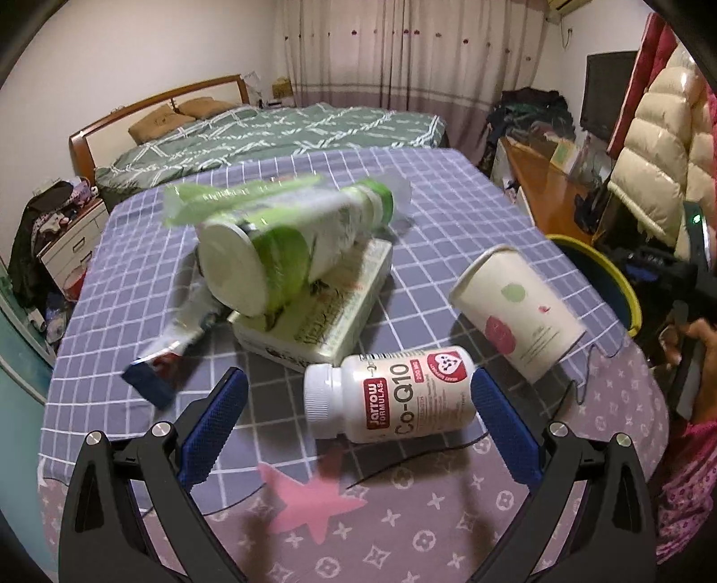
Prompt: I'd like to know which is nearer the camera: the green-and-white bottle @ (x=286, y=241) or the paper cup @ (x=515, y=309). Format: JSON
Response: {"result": "green-and-white bottle"}

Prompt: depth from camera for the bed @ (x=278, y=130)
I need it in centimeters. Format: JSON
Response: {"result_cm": 139.0}

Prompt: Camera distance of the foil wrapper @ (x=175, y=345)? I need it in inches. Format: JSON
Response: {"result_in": 6.3}

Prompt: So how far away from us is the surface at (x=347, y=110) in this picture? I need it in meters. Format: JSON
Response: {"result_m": 1.826}

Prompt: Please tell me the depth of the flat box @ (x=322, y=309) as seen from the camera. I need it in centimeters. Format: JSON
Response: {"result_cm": 17.4}

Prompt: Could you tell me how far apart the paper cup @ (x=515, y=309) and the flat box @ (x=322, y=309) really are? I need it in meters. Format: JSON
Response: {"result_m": 0.123}

